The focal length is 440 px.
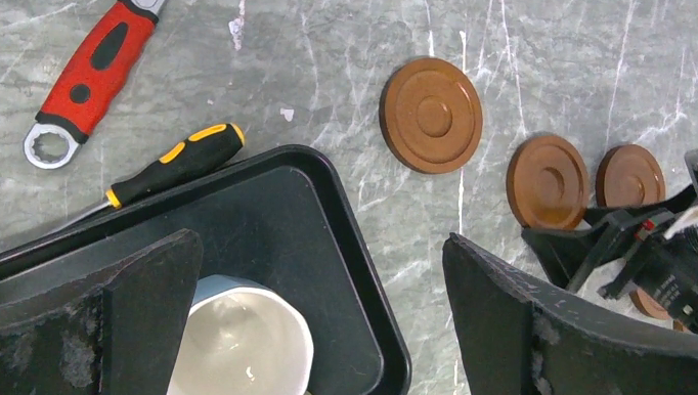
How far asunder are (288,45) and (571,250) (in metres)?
0.315

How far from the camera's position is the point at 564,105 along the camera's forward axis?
0.501 m

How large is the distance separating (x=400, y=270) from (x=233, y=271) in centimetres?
15.1

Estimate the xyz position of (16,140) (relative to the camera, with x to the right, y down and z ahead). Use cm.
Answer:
(-22.8, -3.9, 29.3)

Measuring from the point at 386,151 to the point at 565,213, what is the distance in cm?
22.0

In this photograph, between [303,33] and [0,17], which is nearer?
[0,17]

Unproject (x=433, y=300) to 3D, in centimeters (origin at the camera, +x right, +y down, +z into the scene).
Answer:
(7.9, 9.7, 42.2)

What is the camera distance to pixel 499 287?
3.86 inches

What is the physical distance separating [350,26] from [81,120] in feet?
0.771

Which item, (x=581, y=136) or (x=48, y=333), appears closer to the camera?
(x=48, y=333)

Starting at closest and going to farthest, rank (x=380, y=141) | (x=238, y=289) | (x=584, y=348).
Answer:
1. (x=584, y=348)
2. (x=238, y=289)
3. (x=380, y=141)

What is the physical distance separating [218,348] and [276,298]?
11.5cm

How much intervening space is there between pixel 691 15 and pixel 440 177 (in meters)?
0.476

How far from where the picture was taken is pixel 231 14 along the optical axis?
355 mm

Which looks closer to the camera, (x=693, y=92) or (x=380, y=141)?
(x=380, y=141)

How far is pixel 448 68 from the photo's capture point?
1.392 feet

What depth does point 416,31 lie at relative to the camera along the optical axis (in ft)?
1.397

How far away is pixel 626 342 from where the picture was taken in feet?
0.204

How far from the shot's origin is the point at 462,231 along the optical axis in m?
0.439

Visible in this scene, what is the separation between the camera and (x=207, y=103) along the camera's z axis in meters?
0.345

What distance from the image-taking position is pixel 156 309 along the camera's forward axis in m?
0.112

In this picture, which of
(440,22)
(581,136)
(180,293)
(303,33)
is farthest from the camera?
(581,136)

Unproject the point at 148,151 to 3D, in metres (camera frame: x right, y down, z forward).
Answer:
(-0.151, -0.034, 0.327)
